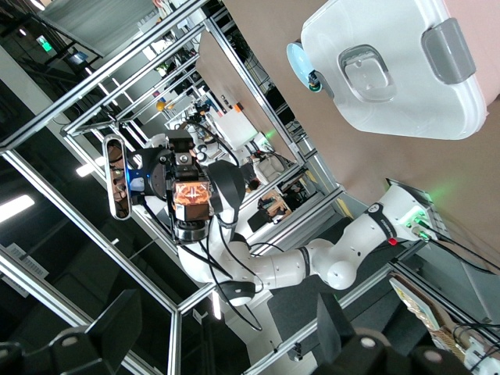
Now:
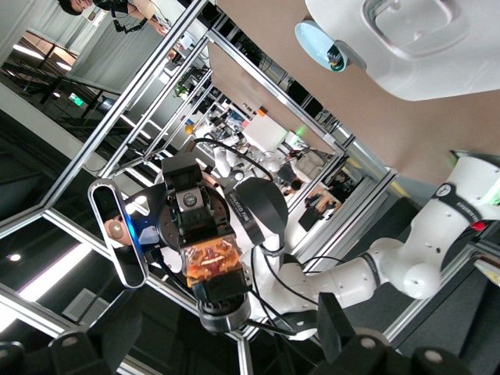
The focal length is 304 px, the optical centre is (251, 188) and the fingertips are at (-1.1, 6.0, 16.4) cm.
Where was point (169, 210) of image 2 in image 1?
[161, 166]
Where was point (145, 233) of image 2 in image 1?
[134, 182]
